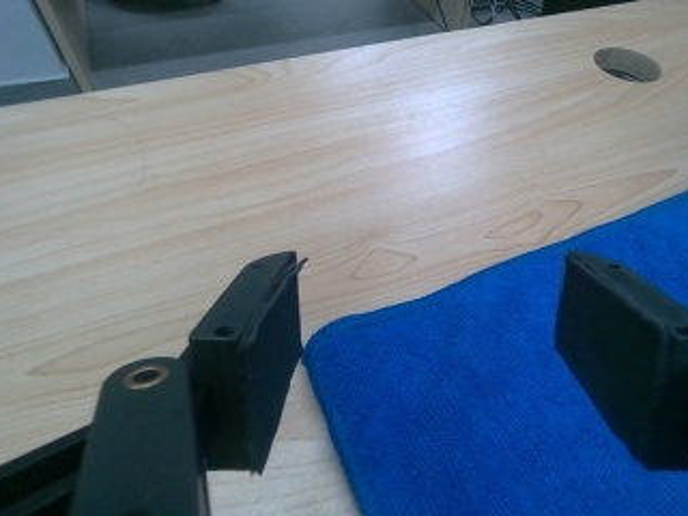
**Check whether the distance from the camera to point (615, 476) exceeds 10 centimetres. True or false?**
True

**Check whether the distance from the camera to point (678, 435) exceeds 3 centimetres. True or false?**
True

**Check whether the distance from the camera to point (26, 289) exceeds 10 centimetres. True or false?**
True

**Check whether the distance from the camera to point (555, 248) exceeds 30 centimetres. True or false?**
False

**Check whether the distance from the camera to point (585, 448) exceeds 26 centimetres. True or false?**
False

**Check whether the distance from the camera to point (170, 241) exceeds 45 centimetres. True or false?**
False

